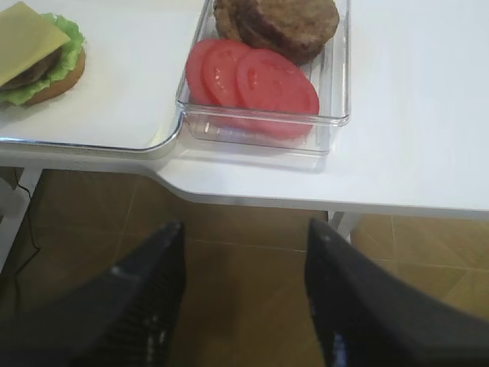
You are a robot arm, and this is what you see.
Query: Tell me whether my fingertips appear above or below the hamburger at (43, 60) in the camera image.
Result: Below.
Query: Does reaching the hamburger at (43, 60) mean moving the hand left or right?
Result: Left.
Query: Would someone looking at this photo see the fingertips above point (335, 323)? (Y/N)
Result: Y.
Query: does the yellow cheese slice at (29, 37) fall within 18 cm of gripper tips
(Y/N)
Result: N.
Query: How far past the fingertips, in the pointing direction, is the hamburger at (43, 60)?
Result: 0.239 m.
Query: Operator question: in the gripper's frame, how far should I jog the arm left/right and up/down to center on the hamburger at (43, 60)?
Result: Left by 0.173 m, then up by 0.044 m.
